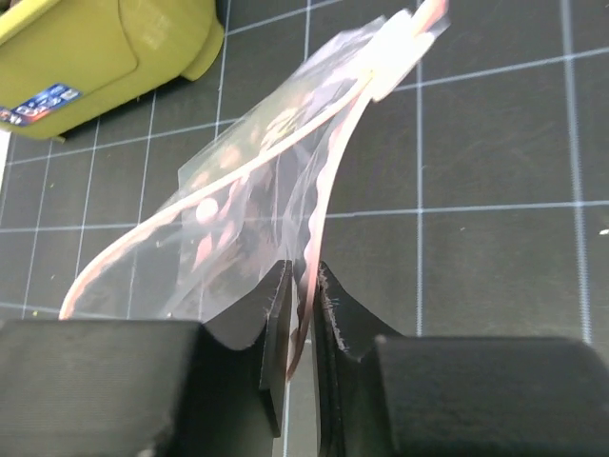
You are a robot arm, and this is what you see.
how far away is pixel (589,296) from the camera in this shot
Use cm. ~23.7 cm
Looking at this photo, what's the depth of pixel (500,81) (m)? ~0.281 m
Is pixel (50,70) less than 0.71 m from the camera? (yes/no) Yes
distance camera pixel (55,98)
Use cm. ~41.2 cm
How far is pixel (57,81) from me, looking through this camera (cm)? ~38.7 cm
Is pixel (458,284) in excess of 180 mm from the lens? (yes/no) Yes
